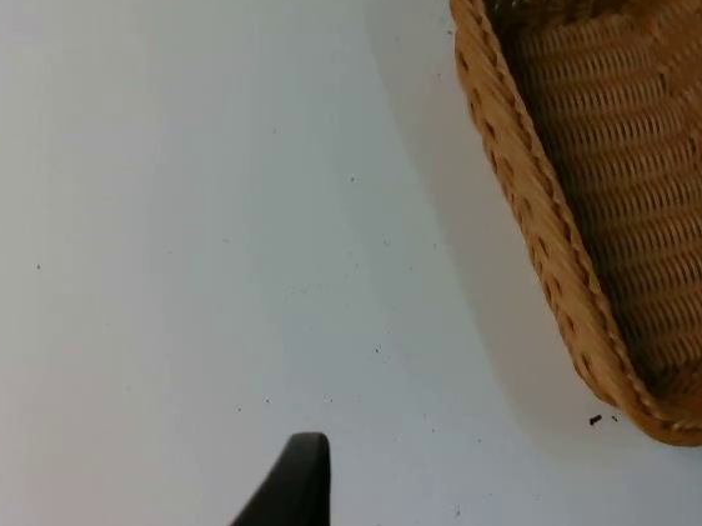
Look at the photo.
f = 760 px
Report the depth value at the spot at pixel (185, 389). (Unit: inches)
14.2

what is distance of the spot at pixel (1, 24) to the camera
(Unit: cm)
40.0

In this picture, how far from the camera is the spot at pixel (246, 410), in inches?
14.3

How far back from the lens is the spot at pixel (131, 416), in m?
0.349

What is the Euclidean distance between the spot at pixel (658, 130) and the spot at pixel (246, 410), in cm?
30.6

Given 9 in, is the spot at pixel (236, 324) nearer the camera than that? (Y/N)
N

